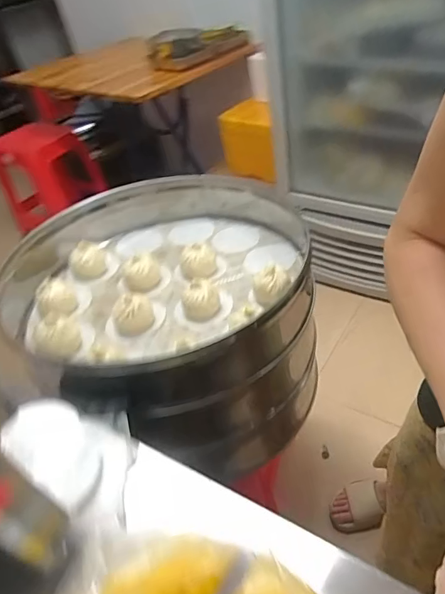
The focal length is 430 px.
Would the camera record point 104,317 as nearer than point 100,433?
No

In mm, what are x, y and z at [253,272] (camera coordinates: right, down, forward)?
(68, -42, 819)

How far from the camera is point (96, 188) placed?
2.518 metres

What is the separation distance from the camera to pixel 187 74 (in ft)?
5.642

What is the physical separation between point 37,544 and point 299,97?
1.511 m

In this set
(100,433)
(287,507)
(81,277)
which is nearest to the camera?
(100,433)

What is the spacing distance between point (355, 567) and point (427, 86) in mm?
1305

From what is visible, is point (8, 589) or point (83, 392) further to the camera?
point (83, 392)

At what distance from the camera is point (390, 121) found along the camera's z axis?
1.282 metres

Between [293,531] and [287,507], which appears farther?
[287,507]

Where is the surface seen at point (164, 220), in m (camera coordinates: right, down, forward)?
(-0.114, -0.165, 1.005)

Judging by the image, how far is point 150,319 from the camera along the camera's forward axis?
2.401 ft

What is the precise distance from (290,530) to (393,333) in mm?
1142

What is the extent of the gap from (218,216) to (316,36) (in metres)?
0.760

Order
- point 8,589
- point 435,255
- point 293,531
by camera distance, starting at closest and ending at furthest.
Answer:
1. point 435,255
2. point 293,531
3. point 8,589

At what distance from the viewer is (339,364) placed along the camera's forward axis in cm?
136.8

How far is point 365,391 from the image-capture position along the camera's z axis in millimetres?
1324

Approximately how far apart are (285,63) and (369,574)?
1434 mm

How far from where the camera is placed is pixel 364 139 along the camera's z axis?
1389 mm

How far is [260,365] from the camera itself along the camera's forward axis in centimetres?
63.0

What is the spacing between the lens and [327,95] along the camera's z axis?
1424 mm

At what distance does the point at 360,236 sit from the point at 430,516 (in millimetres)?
1023

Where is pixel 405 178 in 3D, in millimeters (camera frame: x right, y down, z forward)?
(628, -398, 1386)
